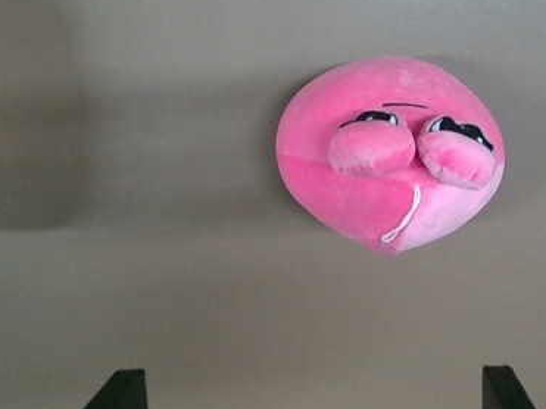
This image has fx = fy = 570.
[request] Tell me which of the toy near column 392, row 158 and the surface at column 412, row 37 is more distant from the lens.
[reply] The surface at column 412, row 37.
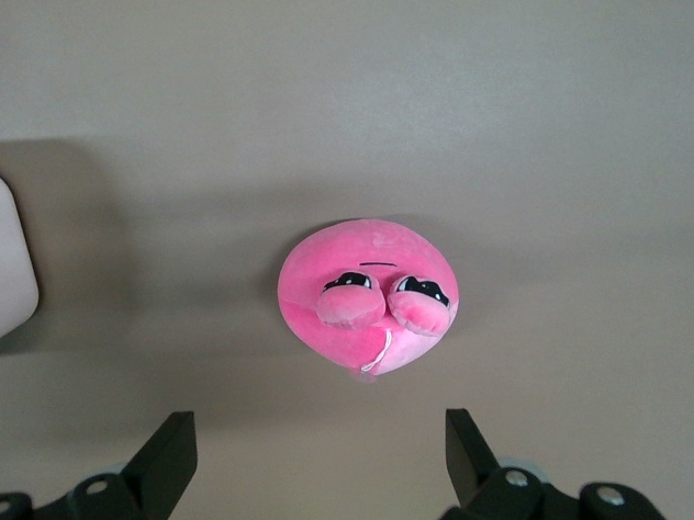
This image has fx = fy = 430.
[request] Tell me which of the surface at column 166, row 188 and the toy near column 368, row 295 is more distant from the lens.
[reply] The surface at column 166, row 188.
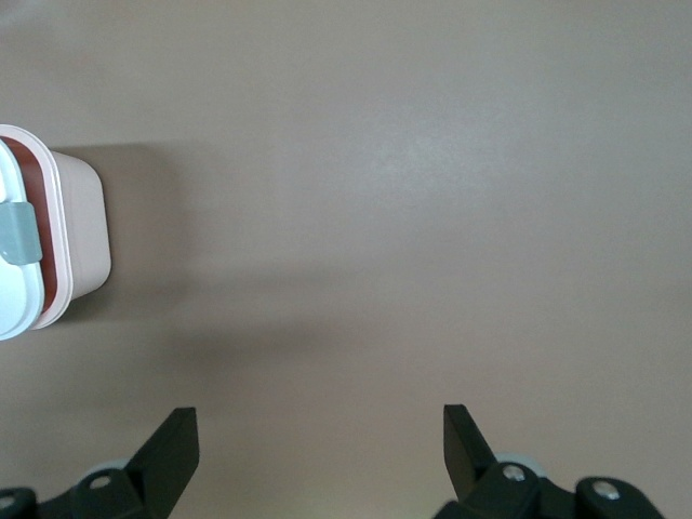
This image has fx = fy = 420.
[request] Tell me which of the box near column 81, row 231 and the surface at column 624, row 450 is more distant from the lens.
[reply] The surface at column 624, row 450.
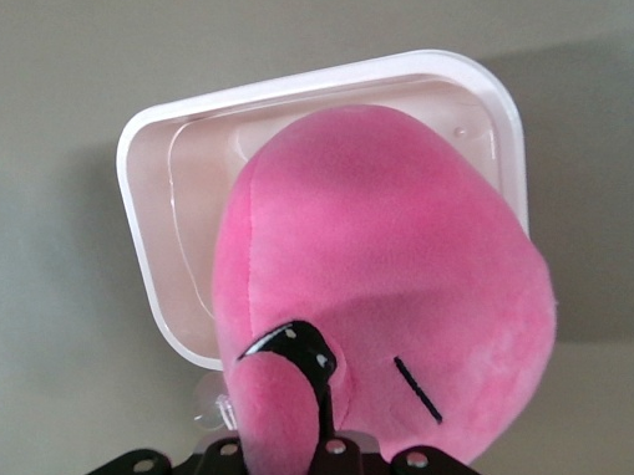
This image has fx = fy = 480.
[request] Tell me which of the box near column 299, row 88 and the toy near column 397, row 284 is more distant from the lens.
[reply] The box.
